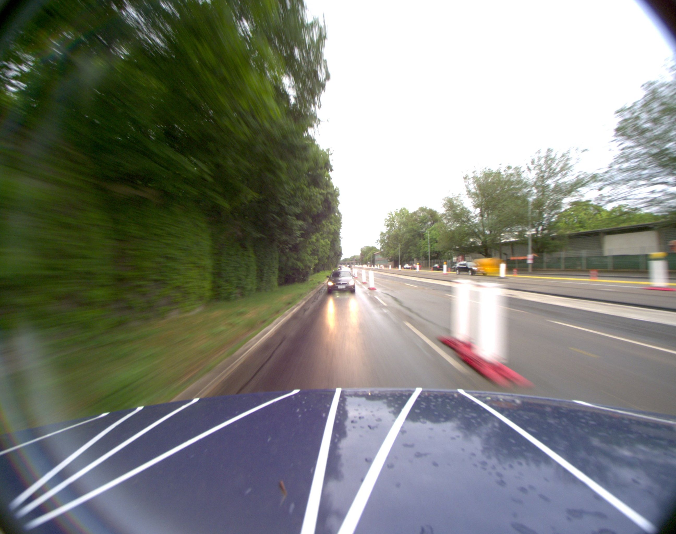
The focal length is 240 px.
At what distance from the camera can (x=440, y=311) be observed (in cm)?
889

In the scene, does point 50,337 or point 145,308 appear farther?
point 145,308

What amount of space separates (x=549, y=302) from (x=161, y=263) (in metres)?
14.5

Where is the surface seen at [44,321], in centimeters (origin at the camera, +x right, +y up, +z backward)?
(-473, -83, -380)

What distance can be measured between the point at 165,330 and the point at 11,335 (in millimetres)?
2915

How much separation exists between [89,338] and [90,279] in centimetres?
118

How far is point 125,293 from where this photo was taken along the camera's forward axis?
6.44m

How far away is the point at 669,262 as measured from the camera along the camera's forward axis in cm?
1944

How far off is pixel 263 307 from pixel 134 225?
14.7ft

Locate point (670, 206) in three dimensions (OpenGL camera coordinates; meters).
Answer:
(23.10, 4.42, -16.55)

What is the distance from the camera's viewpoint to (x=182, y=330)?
6297 millimetres

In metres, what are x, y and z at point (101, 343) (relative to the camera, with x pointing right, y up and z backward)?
(-4.80, -1.47, -4.79)

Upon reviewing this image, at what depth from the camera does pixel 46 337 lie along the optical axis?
3.87m

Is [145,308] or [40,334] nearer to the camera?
[40,334]

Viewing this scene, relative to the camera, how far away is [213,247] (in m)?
11.2

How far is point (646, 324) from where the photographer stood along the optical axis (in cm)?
629

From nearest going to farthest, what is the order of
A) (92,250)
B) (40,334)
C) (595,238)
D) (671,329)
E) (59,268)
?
(40,334) → (59,268) → (92,250) → (671,329) → (595,238)

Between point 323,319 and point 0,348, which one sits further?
point 323,319

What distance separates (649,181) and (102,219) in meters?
36.2

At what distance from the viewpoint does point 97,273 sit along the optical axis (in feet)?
16.2

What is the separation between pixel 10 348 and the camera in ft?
11.3

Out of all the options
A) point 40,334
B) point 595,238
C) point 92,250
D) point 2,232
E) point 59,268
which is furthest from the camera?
point 595,238

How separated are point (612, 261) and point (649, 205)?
7125 mm
